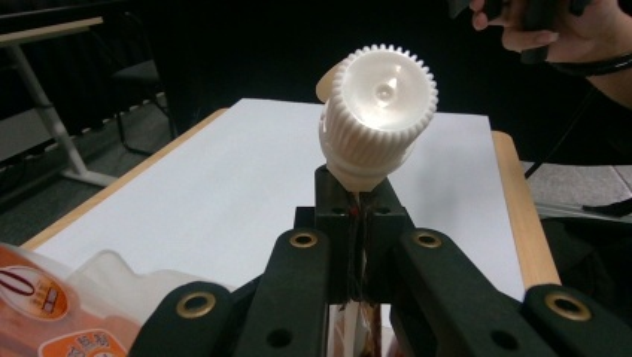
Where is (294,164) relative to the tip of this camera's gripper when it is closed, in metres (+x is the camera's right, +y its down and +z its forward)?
(-0.042, -0.030, 0.371)

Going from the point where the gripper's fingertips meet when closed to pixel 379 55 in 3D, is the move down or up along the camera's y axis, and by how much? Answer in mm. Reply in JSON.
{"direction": "up", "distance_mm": 36}

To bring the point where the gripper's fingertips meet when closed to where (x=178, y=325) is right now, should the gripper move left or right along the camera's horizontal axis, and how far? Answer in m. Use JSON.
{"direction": "left", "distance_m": 0.032}

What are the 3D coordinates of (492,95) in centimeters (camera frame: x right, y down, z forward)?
(62.7, -29.7, 114.5)

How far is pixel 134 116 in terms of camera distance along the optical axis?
7.554ft

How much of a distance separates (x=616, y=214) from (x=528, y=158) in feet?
1.289

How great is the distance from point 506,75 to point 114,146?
2.058m

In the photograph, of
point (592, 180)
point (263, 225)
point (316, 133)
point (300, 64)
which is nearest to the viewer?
point (263, 225)

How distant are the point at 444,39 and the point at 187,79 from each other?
3.621 ft

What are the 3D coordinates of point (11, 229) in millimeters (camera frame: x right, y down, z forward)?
(-1284, 213, 1354)

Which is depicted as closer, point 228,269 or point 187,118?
point 228,269

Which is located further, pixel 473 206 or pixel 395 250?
pixel 473 206

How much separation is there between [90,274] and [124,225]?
0.191 metres

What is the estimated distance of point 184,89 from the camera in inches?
59.35

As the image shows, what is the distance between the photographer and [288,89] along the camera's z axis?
4.551 ft

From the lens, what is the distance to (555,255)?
359 mm

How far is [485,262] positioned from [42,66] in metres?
2.368

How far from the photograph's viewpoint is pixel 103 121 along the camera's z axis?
2195mm

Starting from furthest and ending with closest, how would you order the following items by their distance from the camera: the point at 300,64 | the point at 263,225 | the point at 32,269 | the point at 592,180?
the point at 592,180 → the point at 300,64 → the point at 263,225 → the point at 32,269

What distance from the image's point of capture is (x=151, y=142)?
1961mm

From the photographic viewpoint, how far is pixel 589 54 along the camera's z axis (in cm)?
33.6

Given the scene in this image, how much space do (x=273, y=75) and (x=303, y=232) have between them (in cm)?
138.7

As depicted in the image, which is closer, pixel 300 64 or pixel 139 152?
pixel 300 64

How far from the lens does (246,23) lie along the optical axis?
1304mm

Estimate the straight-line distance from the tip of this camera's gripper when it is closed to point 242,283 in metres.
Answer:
0.228

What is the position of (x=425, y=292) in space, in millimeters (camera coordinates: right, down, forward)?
(20, 21, 60)

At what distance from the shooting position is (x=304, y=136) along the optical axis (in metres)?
0.560
